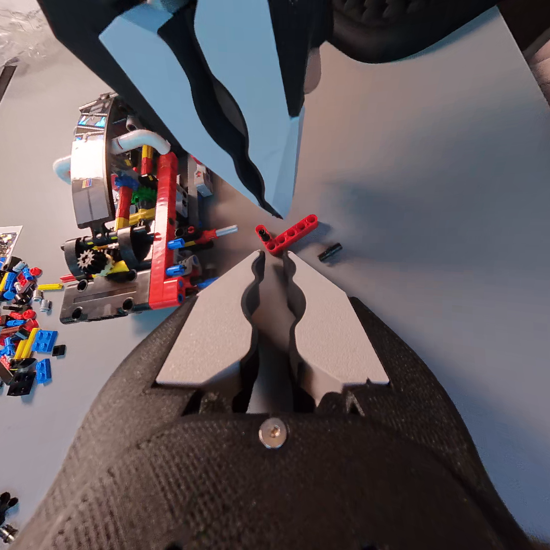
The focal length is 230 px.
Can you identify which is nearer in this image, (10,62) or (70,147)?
(70,147)

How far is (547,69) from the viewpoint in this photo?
0.537 ft

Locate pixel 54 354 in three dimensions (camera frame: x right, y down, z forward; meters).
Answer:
(-0.168, 0.061, 0.176)

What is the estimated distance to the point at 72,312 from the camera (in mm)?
126

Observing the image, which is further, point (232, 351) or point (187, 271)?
point (187, 271)

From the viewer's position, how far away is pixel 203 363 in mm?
69

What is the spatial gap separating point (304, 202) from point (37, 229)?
0.873 ft

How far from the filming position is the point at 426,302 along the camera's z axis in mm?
129

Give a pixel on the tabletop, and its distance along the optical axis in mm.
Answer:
[431,208], 144 mm

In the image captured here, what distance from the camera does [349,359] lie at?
0.232 ft

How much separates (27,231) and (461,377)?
37.5 cm

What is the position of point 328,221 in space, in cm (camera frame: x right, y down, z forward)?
(3.6, -3.7, 15.8)

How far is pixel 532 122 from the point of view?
144 mm

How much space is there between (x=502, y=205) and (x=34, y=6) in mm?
514

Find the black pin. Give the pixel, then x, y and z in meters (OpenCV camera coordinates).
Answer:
(330, 251), at (0.035, -0.015, 0.146)

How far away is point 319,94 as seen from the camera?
193 mm

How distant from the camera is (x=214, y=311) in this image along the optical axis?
8.8cm

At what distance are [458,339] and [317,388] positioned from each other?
0.320ft

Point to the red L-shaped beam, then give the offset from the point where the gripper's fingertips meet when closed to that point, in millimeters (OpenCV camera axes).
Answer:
(284, 238), offset (7, -10, 2)

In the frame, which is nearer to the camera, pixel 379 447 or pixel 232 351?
pixel 379 447
